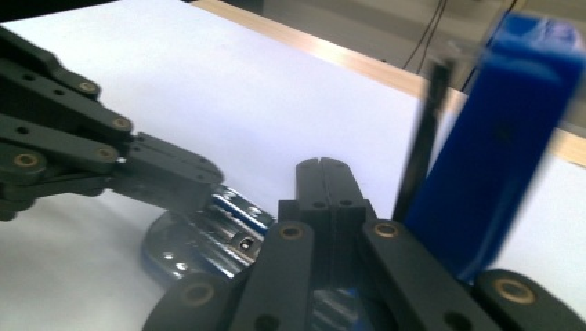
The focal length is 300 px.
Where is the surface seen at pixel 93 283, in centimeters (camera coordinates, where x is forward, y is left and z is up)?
(13.7, 9.2, -5.5)

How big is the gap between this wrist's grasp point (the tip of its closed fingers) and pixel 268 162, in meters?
0.099

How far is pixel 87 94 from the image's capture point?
125 mm

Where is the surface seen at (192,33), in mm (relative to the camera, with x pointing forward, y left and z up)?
(341, 114, 150)

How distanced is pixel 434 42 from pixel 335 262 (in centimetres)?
141.4

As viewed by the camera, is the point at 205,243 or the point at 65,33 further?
the point at 65,33

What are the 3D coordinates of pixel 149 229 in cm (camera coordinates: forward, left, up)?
(14.3, 6.8, -3.1)

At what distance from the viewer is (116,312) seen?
13.0cm

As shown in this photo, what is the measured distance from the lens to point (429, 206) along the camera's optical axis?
0.069 meters

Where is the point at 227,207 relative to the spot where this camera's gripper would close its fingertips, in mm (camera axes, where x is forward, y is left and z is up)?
(42, 42, -15)

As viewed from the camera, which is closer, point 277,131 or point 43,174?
point 43,174

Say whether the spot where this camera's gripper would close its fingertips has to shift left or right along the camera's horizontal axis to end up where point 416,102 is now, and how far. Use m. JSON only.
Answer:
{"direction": "right", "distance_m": 0.111}

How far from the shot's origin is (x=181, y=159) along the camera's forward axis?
0.425 feet

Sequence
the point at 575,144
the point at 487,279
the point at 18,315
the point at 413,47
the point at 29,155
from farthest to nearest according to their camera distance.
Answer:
the point at 413,47 > the point at 575,144 > the point at 18,315 > the point at 29,155 > the point at 487,279

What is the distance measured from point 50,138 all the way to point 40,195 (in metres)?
0.018

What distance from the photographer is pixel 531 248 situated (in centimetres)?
18.2

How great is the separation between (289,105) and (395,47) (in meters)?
1.245

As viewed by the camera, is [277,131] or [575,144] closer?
[277,131]

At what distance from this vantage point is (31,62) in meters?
0.117

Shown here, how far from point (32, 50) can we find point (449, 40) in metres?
1.407

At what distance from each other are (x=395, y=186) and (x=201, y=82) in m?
0.190

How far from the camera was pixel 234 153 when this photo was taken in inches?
8.26

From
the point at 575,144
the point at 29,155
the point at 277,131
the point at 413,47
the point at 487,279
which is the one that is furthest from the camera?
the point at 413,47

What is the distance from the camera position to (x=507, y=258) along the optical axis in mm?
175

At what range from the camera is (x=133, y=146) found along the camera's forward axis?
4.71 inches

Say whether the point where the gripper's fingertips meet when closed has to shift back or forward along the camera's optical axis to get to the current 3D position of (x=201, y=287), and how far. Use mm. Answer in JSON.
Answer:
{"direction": "back", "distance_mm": 57}

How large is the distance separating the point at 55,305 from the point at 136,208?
5.5cm
